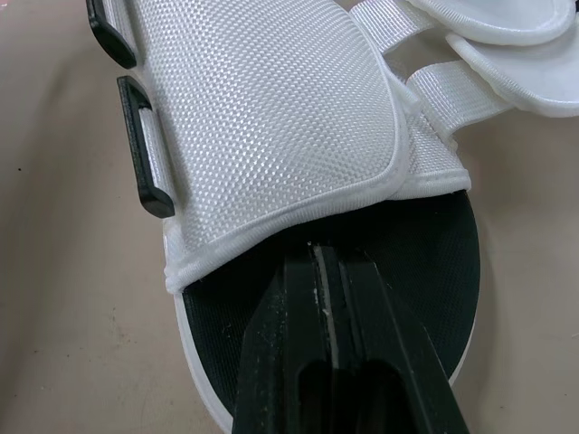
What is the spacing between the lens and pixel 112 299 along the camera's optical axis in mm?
107

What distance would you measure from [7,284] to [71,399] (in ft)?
0.141

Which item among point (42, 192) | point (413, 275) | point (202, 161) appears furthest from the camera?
point (42, 192)

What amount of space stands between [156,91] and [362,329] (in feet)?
0.261

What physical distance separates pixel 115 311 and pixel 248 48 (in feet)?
0.277

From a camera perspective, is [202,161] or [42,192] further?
[42,192]

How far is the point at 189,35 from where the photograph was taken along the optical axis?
0.311 ft

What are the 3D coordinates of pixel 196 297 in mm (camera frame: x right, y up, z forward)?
(-26, -21, 95)

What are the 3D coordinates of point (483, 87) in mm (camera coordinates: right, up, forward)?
(62, 43, 115)

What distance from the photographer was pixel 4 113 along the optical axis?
14.8cm

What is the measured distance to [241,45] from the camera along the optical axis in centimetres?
9.4

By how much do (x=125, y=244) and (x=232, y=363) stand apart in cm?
5.6

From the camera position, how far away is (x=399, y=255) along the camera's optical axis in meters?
0.108

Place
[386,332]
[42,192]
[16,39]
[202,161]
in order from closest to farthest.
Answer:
[386,332] < [202,161] < [42,192] < [16,39]

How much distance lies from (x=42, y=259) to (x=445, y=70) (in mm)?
144

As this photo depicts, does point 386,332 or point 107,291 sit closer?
point 386,332

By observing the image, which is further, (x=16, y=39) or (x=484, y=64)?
(x=16, y=39)

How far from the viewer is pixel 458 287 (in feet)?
0.344

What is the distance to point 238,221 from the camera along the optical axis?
0.081 m

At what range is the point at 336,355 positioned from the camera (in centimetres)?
5.7

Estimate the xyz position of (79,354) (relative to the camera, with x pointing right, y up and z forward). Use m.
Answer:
(-0.060, -0.038, 0.098)

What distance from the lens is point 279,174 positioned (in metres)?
0.082

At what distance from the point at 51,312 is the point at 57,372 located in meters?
0.018
